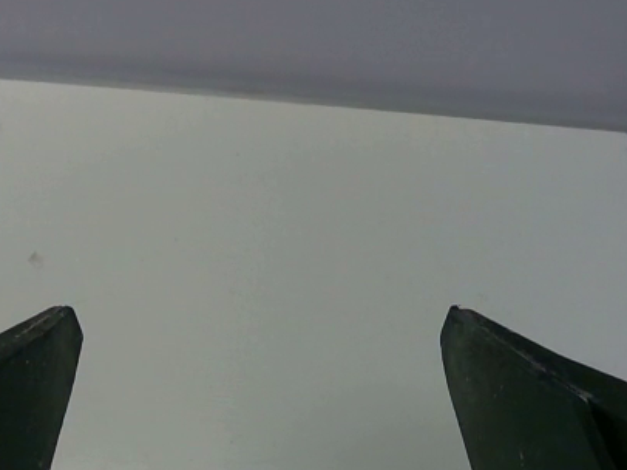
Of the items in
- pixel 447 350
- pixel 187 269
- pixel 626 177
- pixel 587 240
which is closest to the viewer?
pixel 447 350

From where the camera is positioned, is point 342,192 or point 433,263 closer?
point 433,263

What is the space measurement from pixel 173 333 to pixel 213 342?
1.50 inches

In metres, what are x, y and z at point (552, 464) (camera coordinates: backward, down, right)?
(-0.095, 0.034, 0.036)

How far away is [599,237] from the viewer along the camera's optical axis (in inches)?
24.73

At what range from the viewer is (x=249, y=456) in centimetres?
48.3

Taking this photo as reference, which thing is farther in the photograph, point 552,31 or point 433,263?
point 552,31

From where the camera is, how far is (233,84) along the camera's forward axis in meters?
0.753

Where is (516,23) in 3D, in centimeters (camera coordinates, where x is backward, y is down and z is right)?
(-64.9, -21.9, 20.9)

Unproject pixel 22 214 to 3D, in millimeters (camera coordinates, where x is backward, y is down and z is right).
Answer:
(-612, -22, -306)

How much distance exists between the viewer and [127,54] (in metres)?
0.727

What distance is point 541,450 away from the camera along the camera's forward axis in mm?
98

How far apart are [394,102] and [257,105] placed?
169 millimetres

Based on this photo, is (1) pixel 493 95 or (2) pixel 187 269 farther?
(1) pixel 493 95

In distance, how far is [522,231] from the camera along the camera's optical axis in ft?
2.059

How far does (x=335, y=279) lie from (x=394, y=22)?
0.941 ft

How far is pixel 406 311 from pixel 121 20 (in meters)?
0.457

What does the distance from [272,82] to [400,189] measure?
21.9cm

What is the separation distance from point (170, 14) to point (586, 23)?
440 millimetres

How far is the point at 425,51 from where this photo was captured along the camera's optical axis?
68.8cm

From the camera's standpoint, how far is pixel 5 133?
0.677 meters

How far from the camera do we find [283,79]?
0.739m

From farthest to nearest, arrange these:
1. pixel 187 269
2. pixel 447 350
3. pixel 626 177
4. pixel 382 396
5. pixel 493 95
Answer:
pixel 493 95, pixel 626 177, pixel 187 269, pixel 382 396, pixel 447 350
